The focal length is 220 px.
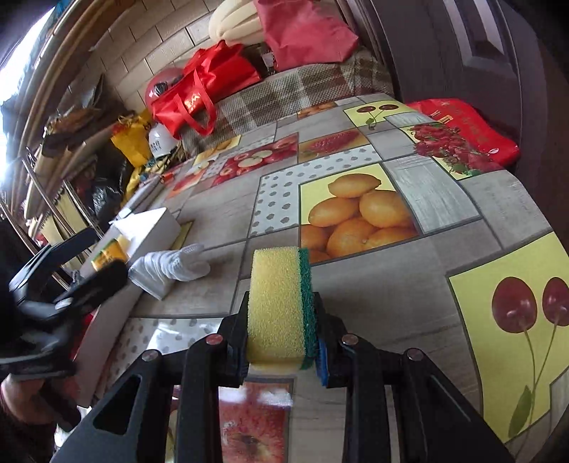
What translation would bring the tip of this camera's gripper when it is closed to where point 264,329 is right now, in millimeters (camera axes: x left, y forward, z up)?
(8, -43, 0)

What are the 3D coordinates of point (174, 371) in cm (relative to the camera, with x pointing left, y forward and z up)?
(4.0, 6.4, -4.9)

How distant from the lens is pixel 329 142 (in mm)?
304

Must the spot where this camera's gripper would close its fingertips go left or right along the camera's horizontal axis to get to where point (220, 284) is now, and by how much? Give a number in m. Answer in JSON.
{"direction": "left", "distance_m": 0.057}

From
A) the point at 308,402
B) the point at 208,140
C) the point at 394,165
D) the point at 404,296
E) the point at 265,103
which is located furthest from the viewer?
the point at 208,140

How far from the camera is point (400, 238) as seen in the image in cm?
14.6

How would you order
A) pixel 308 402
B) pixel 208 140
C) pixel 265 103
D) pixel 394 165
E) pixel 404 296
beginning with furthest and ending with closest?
pixel 208 140 > pixel 265 103 > pixel 394 165 > pixel 404 296 > pixel 308 402

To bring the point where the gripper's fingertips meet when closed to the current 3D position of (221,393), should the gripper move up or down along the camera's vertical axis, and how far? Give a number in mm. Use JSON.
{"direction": "down", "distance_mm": 64}

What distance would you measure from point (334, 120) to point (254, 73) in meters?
0.412

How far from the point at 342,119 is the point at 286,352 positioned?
41.0cm

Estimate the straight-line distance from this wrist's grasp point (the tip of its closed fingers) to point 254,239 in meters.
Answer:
0.101

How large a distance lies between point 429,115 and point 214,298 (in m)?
0.668

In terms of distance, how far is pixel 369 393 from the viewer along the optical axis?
0.163ft

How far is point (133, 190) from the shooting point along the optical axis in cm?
91.4

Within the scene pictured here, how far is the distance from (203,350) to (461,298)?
0.139 m

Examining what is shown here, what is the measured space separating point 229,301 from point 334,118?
1.261 ft

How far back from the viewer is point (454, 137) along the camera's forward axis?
192mm

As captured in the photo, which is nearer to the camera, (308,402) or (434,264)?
(308,402)

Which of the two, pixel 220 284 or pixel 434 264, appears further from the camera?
pixel 220 284

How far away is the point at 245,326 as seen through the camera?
0.089 metres

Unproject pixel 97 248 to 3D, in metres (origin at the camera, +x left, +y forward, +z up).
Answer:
(0.402, 0.351, -0.017)

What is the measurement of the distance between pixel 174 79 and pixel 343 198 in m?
0.896

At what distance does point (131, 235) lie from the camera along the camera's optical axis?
1.204 feet

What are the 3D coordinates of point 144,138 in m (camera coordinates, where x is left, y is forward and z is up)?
(0.648, 0.803, 0.482)

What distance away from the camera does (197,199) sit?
0.354 m

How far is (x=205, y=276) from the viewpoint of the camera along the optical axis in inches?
8.17

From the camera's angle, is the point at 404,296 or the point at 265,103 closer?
the point at 404,296
